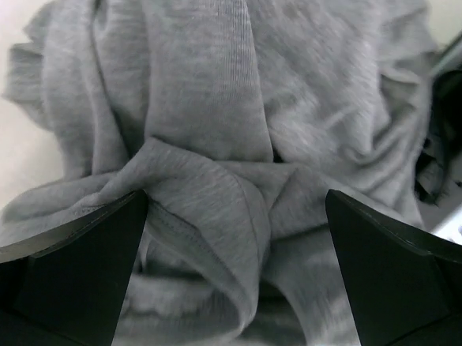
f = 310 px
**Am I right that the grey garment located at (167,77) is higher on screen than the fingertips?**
Yep.

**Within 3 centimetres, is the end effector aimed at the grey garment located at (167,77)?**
Nope

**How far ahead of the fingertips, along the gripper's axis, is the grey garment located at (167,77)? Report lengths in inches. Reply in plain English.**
The gripper's remaining advance to be level with the grey garment located at (167,77) is 0.6 inches.

